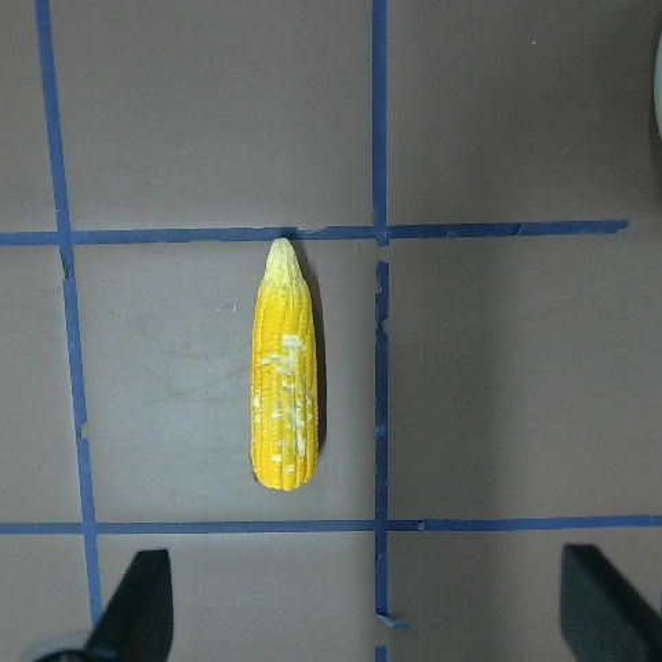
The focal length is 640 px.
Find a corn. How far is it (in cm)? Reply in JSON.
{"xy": [284, 348], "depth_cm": 45.3}
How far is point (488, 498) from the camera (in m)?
0.519
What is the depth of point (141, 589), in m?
0.126
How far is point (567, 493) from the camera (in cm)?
51.7
